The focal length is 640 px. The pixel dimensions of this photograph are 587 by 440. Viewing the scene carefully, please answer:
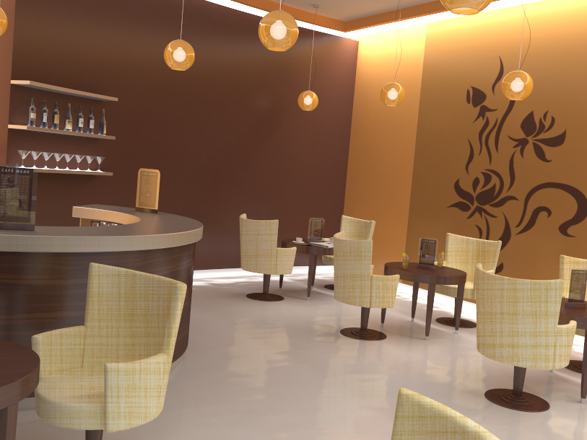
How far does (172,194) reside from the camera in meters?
8.58

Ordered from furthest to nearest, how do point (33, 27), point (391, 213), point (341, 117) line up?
point (341, 117) → point (391, 213) → point (33, 27)

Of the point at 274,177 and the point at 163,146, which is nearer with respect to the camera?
the point at 163,146

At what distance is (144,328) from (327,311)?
4.22 m

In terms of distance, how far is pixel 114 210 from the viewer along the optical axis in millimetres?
5947

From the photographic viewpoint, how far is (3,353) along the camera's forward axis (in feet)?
9.58

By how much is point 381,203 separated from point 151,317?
6735 millimetres

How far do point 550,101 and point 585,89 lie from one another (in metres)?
0.44

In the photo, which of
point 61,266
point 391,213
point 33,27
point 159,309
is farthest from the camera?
point 391,213

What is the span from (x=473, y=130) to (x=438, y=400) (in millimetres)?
4561

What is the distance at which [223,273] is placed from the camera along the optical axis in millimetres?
9466

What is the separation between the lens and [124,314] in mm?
3536

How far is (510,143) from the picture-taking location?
7.90m

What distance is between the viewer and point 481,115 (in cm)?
826

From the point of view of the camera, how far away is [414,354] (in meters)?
6.01

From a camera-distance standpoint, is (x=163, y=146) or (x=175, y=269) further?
(x=163, y=146)

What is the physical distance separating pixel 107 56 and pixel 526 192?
524 centimetres

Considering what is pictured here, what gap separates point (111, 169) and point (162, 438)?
4.67 m

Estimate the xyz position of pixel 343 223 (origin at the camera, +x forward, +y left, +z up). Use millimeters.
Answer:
(9409, -732, -47)

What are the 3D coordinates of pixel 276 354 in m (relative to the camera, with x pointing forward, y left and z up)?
(5.63, 0.15, -1.18)

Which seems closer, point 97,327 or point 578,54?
point 97,327

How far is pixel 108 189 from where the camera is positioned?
25.5ft

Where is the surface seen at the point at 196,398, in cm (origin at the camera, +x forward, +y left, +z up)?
(443, 67, -123)
